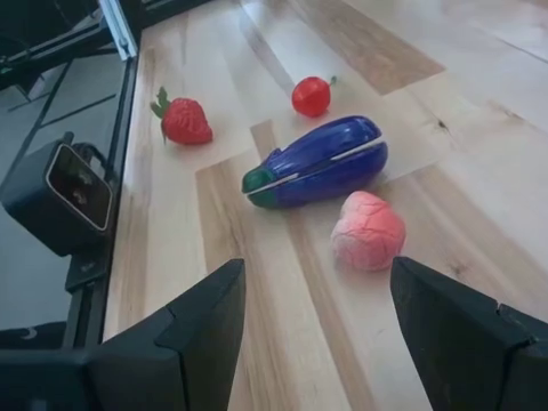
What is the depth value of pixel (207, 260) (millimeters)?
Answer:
185 millimeters.
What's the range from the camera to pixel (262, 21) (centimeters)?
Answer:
40.8 centimeters.
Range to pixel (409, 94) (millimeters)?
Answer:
230 millimeters.
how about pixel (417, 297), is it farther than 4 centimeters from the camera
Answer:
Yes.
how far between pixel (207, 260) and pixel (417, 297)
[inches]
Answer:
4.7 inches.
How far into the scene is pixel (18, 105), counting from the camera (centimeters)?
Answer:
332.0 centimeters.
